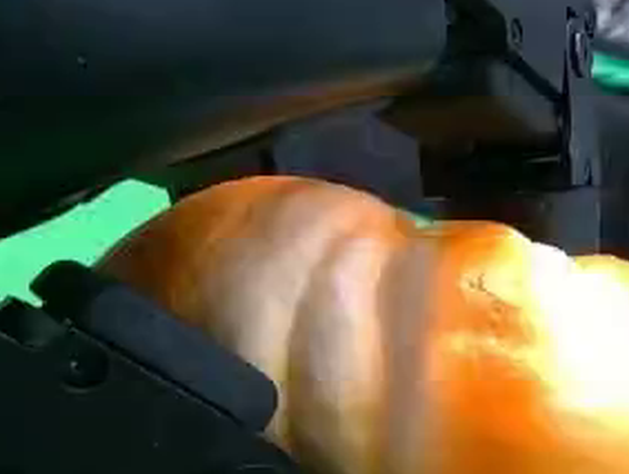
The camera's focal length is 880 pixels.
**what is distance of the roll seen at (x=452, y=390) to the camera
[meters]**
The range from the camera to the roll seen at (x=452, y=390) is 0.098 m.

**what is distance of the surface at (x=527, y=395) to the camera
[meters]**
The range from the camera to the surface at (x=527, y=395) is 0.096 m.

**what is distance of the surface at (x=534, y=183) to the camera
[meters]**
The range from the camera to the surface at (x=534, y=183) is 0.142 m.

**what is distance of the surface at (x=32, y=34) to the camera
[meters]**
The range from the camera to the surface at (x=32, y=34) is 0.063 m.

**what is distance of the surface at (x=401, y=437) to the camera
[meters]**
The range from the camera to the surface at (x=401, y=437) is 0.100 m.

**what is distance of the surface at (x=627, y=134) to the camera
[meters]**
The range from the camera to the surface at (x=627, y=134) is 0.941 m.

